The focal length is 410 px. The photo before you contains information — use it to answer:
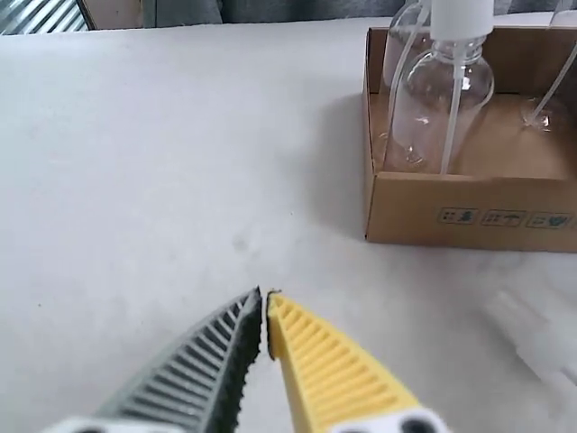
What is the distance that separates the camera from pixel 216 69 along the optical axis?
374mm

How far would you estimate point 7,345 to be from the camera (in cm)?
21.9

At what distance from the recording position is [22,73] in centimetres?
38.9

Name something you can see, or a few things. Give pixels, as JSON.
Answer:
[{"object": "box", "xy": [469, 212]}]

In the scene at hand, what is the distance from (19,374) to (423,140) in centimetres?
25.0

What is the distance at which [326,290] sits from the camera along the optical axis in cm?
23.0

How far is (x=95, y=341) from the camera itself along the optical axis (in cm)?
21.9

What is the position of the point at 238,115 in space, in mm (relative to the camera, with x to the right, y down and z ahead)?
(-42, -83, 331)

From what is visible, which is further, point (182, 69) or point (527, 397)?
point (182, 69)

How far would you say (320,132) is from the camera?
0.317m

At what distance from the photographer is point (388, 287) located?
0.228 metres

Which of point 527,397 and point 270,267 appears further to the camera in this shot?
point 270,267

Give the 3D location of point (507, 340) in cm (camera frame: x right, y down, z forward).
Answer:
(11.0, 6.2, 20.6)

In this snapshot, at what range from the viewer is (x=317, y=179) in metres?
0.287

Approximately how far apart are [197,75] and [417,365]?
30.0 cm

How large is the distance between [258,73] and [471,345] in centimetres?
27.9

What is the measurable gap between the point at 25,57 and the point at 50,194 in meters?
0.210

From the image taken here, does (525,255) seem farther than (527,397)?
Yes
